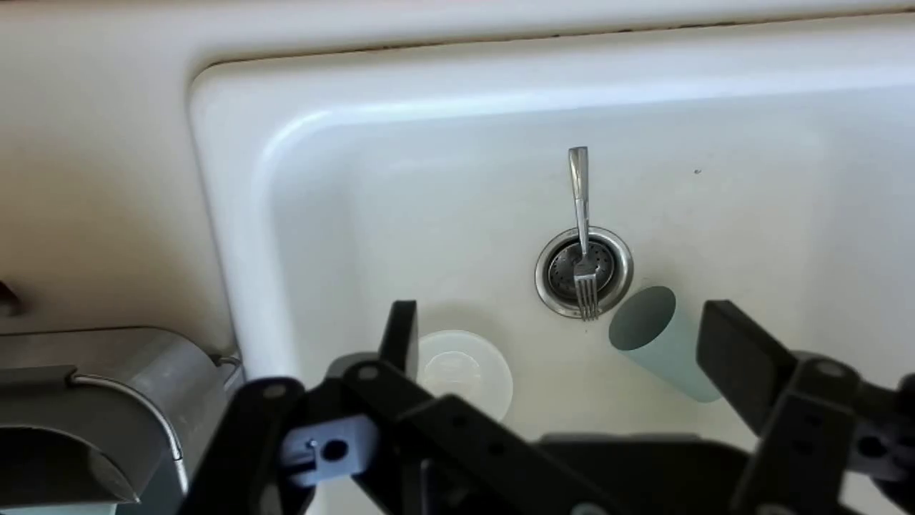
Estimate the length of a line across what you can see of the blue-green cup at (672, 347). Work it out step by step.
True span ≈ 7.4 cm
Edge pixels: (654, 375), (692, 319)
Apparent span = √((692 − 654)² + (375 − 319)²) = 68 px
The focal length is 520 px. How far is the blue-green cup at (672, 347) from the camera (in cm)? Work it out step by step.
Depth = focal length × true span / apparent span = 520 × 7.4 / 68 = 56.6 cm
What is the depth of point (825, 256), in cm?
57.1
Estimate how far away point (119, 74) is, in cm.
36.4
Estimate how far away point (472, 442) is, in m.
0.087
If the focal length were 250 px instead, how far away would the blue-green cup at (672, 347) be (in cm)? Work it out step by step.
Depth = focal length × true span / apparent span = 250 × 7.4 / 68 = 27.2 cm
